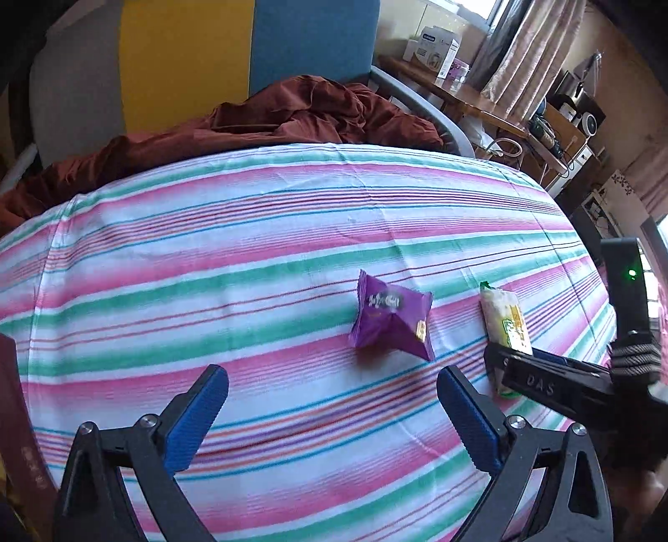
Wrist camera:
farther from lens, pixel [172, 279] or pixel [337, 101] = Pixel [337, 101]
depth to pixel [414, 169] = 29 cm
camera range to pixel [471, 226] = 26 cm
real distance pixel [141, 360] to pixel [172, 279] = 6 cm
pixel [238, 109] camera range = 32 cm
